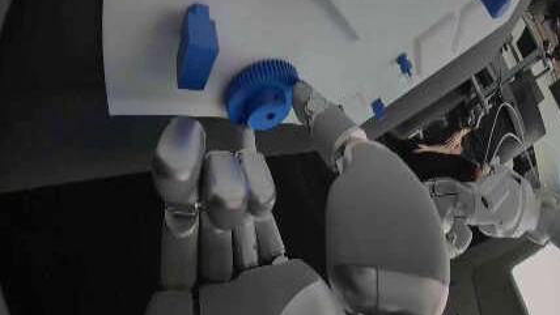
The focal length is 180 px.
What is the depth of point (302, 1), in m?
0.08
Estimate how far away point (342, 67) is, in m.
0.15
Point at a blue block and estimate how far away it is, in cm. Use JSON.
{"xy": [198, 46], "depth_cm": 5.4}
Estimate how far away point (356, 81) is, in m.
0.18
